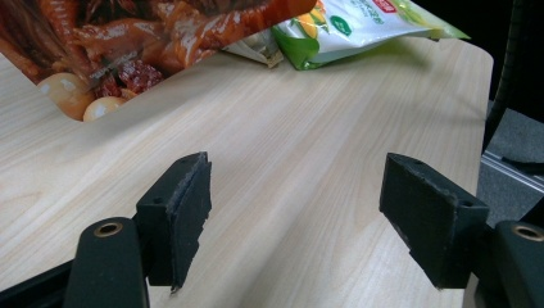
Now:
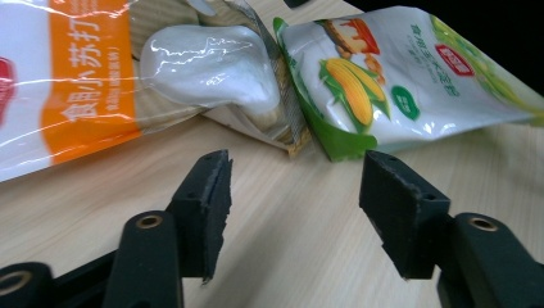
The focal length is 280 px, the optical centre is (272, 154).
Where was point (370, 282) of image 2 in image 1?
[320, 126]
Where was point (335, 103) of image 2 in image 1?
[292, 24]
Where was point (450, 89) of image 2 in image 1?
[378, 20]
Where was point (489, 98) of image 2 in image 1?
[404, 23]
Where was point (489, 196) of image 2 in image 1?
[411, 90]
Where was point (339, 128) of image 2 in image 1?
[296, 39]
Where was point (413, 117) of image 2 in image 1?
[347, 34]
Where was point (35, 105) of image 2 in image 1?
hidden
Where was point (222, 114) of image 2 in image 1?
hidden
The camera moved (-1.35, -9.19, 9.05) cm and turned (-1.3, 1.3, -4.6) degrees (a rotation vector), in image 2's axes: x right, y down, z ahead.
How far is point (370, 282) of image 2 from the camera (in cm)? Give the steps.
Match in image 1: (320, 126)
Lens distortion: small
Corrected for the turn = (320, 126) rotated by (1.3, -1.3, 4.6) degrees = (316, 123)
Parallax in y = 123 − 282 = -159 px
Pixels from centre = 123 − 154 = -31 px
Depth = (focal length × move down − pixels from centre × move ahead) ÷ parallax = (280 × (-9.19) − (-31) × 9.05) ÷ (-159) = (-2573.2 − (-280.55)) ÷ (-159) = -2292.65 ÷ (-159) = 14.4 cm
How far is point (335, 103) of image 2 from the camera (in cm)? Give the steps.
Match in image 1: (292, 24)
Lens distortion: small
Corrected for the turn = (292, 24) rotated by (1.3, -1.3, 4.6) degrees = (297, 18)
Parallax in y = 18 − 103 = -85 px
Pixels from centre = 18 − 154 = -136 px
Depth = (focal length × move down − pixels from centre × move ahead) ÷ parallax = (280 × (-9.19) − (-136) × 9.05) ÷ (-85) = (-2573.2 − (-1230.8)) ÷ (-85) = -1342.4 ÷ (-85) = 15.8 cm
